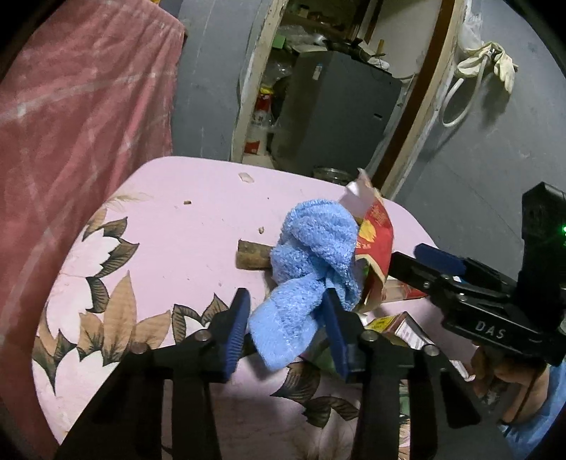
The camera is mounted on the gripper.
From the camera, the spot at pixel (334, 132) is more distant than the spot at pixel (449, 156) by 0.348 meters.
The real-world distance between the spot at pixel (435, 279) and the spot at pixel (449, 156) is approximately 0.939 meters.
The image puts the spot at pixel (271, 99) at a depth of 1.377 meters.
Straight-line distance, the spot at pixel (225, 359) to the spot at pixel (357, 374): 0.046 meters.
As for the spot at pixel (340, 398) and the spot at pixel (225, 359), the farther away is the spot at pixel (340, 398).
From the camera's viewpoint, the closer of the spot at pixel (357, 374) and the spot at pixel (435, 279) is the spot at pixel (357, 374).
